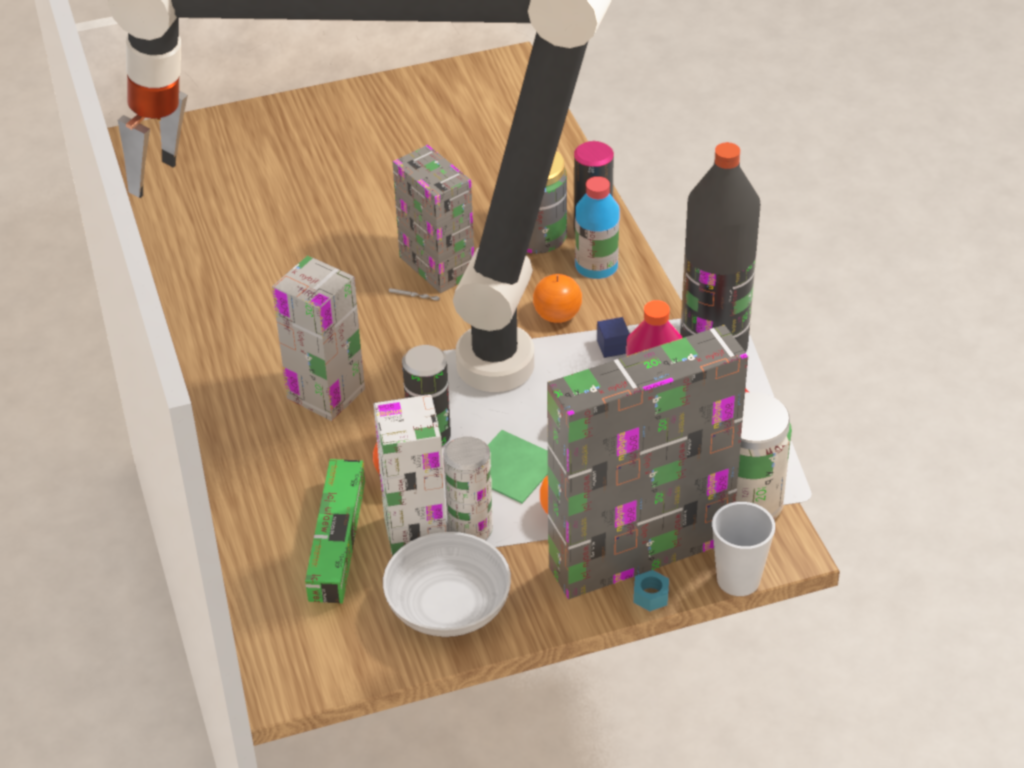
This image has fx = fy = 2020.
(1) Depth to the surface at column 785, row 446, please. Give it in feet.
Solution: 7.5 feet
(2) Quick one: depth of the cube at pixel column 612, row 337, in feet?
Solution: 8.3 feet
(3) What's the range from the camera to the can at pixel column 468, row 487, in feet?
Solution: 7.5 feet
